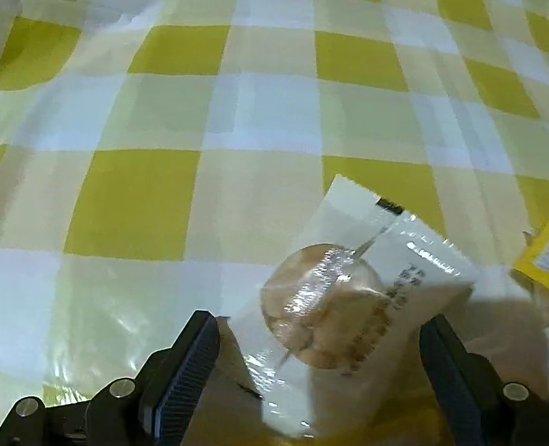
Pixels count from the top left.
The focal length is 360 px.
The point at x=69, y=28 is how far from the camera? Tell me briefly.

In camera coordinates, the point at x=69, y=28 has a depth of 19.8 centimeters.

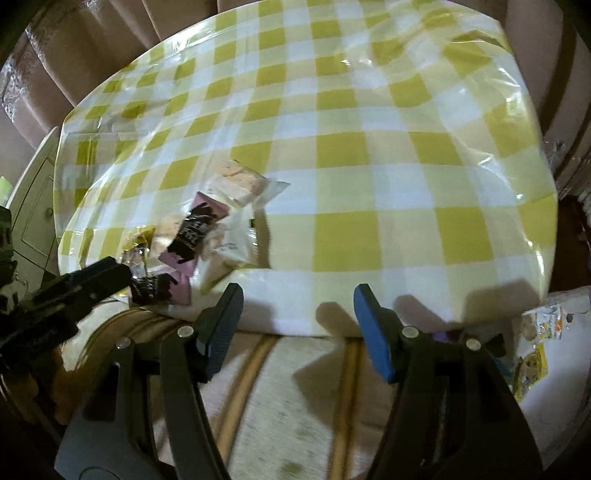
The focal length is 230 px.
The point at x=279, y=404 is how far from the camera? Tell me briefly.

In camera coordinates, the point at x=279, y=404 has a depth of 11.1 centimeters.

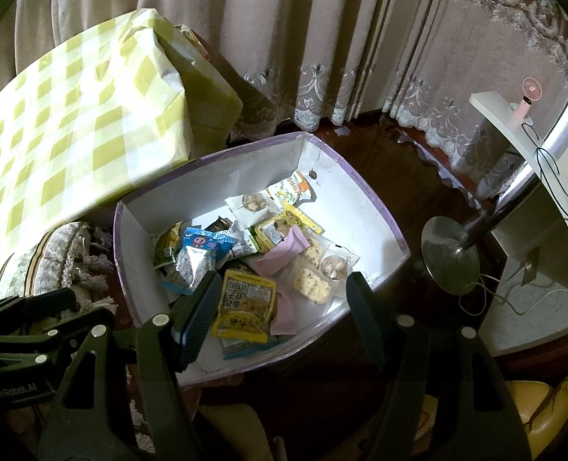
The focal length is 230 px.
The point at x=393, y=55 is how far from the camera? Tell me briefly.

In camera coordinates, the point at x=393, y=55 has a depth of 81.4 centimeters.

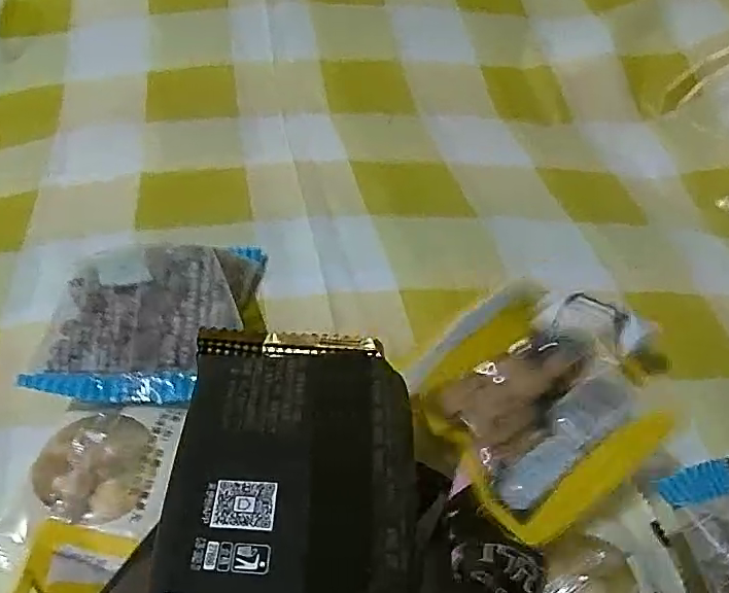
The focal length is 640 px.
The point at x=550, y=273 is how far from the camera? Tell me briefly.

In camera coordinates, the point at x=550, y=273 has a depth of 29.3 centimeters.

